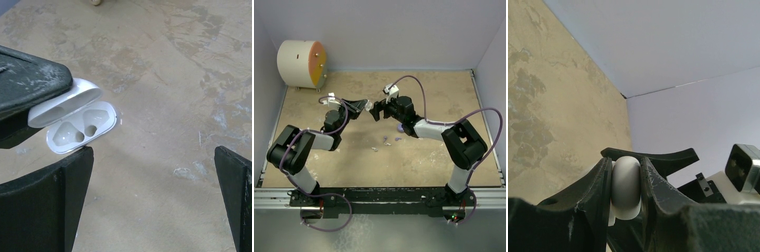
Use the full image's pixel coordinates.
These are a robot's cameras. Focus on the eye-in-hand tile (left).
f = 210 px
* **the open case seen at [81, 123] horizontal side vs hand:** left
